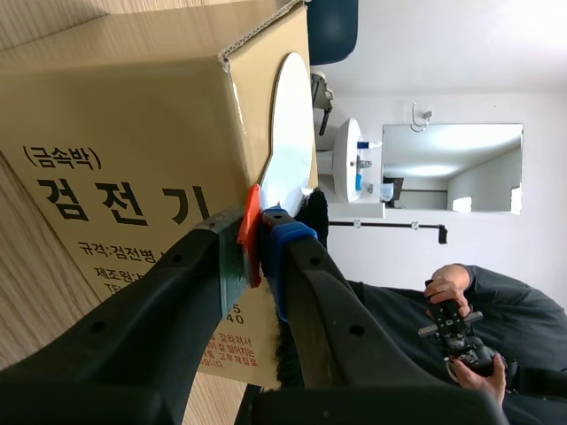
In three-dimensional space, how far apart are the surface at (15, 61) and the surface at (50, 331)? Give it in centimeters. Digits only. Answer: 12.7
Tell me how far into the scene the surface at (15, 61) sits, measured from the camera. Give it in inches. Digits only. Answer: 4.9
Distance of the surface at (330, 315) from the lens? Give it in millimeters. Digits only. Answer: 70
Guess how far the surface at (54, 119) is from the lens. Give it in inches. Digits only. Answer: 4.9
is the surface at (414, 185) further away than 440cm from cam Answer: no
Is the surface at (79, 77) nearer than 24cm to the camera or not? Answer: yes
